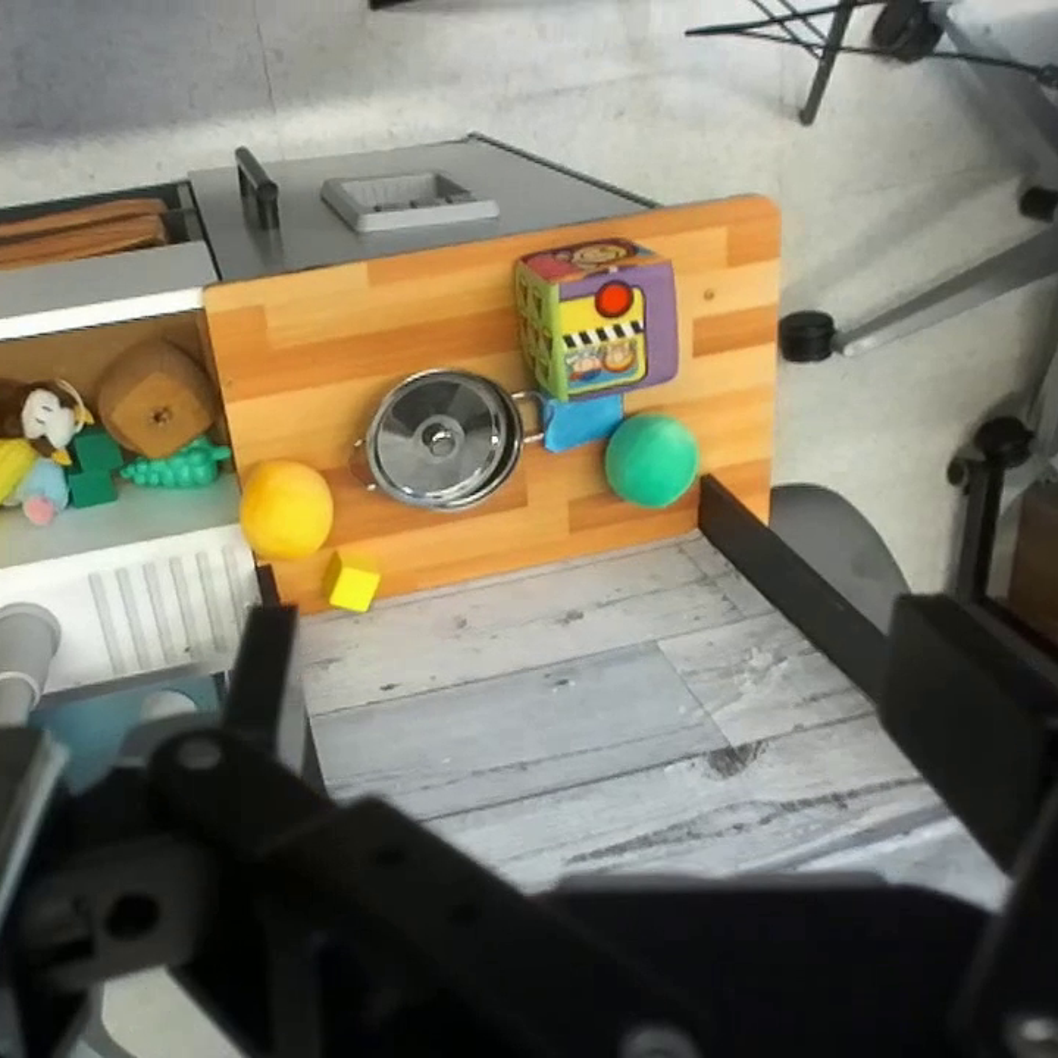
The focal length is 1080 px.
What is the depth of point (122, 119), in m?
1.150
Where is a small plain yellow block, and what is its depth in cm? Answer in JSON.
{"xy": [353, 578], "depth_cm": 75.6}
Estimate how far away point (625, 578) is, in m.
0.786
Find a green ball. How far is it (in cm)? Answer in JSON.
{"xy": [654, 445], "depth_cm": 73.3}
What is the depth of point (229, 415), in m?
0.702
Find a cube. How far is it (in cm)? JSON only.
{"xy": [595, 288], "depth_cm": 66.7}
